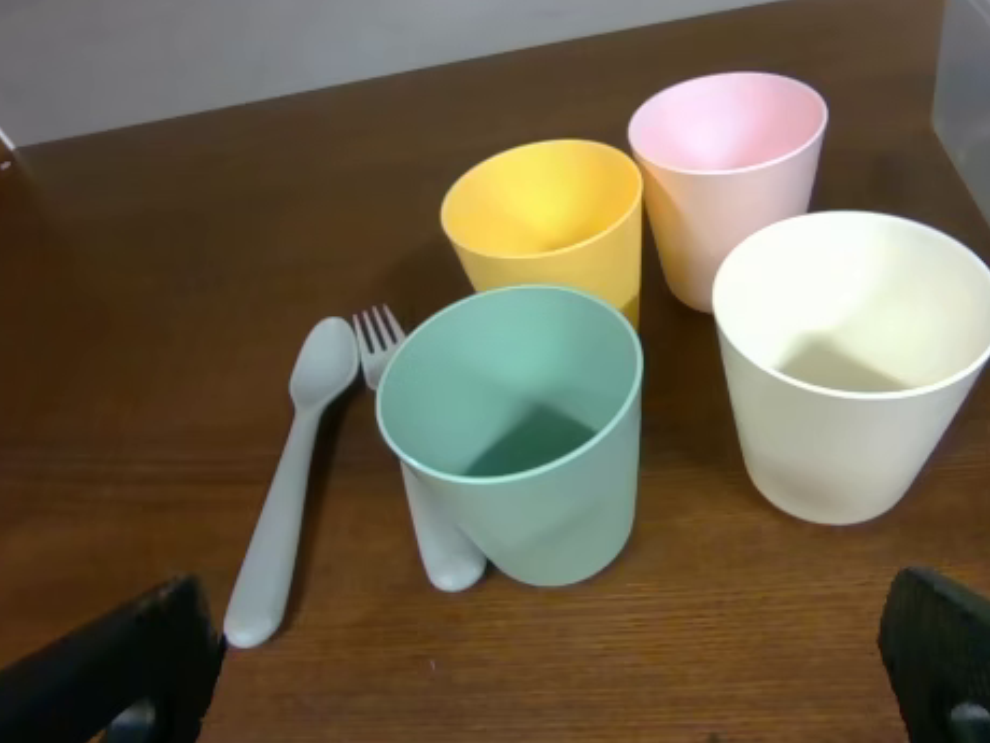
The yellow cup located at <543, 205>: lateral and vertical shift needed to align the TCP, in centimeters?
0.6 centimeters left, 0.0 centimeters up
The pink cup located at <724, 132>: lateral and vertical shift needed to align the TCP, in centimeters?
7.4 centimeters right, 2.7 centimeters up
what's the forward distance to the yellow cup located at <543, 205> from the fingertips along the gripper's axis
In centimeters, please.
22.7 centimeters
If the hand keeps moving straight where it points, how far until the fingertips are level with the pink cup located at <724, 132>, in centimeters?
25.2 centimeters
What lateral correction lines the TCP up with the white fork, in centimeters?
3.7 centimeters left
What is the lateral distance, with direction, from the gripper tips to the green cup located at <508, 390>, in centimeters?
1.7 centimeters left
Looking at this frame, should the TCP go left to align with the white spoon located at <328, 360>?
yes
